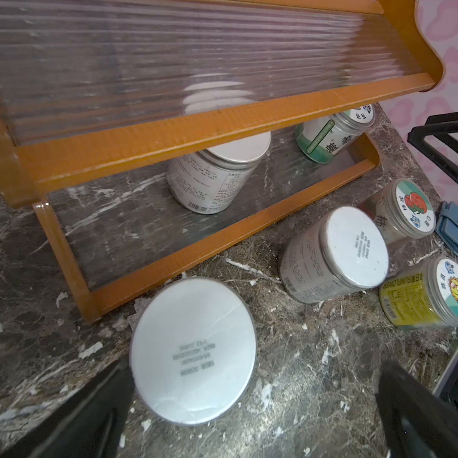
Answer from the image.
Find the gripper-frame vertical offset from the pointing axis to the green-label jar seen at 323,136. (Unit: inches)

You'd move 1.2 in up.

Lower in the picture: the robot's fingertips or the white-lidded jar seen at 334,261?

The robot's fingertips are lower in the picture.

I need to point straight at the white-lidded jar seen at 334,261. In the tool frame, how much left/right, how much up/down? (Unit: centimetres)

Shift 7.9 cm right and 5.1 cm down.

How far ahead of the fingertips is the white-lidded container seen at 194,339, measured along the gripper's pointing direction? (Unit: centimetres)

Looks like 5.8 cm.

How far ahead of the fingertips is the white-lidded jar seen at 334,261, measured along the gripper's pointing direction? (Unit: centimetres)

Looks like 14.6 cm.

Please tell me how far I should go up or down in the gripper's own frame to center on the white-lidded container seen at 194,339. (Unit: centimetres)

It's 5.0 cm down.

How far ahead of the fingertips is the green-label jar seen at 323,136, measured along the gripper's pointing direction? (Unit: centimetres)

Looks like 33.4 cm.

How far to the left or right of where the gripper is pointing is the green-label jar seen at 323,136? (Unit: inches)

Best guess: 4.1 in right.

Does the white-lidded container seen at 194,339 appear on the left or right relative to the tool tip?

For the white-lidded container seen at 194,339, it's left.

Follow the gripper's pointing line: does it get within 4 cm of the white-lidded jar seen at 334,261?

nope

